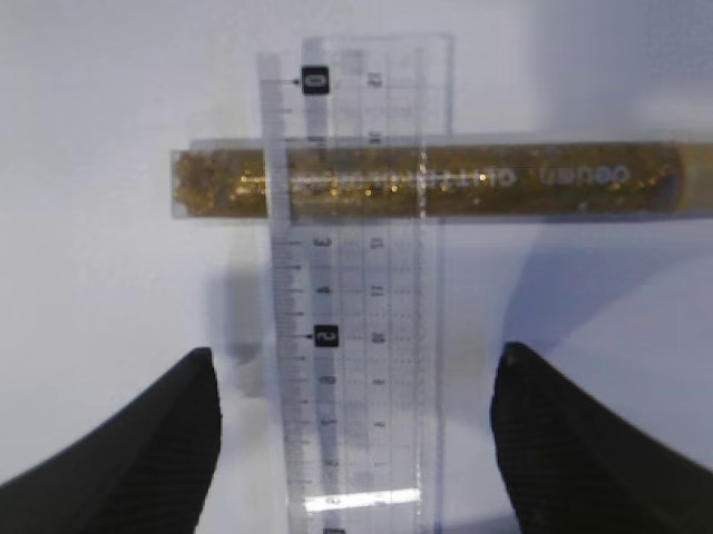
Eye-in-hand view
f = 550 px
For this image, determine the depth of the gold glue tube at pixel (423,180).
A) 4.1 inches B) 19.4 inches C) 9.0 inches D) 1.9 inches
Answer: A
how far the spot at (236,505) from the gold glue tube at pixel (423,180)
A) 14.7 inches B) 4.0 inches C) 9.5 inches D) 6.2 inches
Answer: B
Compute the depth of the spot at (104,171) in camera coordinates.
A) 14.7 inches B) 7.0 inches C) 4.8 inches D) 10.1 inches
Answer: C
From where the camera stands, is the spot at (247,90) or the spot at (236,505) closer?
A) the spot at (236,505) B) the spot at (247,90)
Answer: B
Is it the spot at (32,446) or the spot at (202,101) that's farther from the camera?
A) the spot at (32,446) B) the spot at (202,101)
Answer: A
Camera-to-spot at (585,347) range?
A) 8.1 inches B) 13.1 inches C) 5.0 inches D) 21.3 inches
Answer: C
